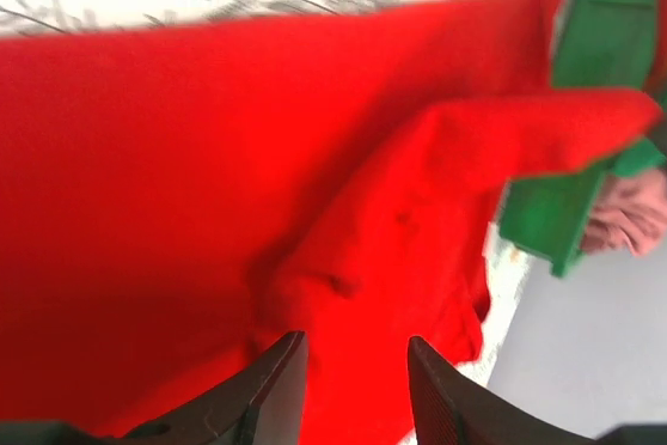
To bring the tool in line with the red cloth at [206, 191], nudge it left.
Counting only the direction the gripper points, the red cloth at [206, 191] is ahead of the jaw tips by 1.3 centimeters.
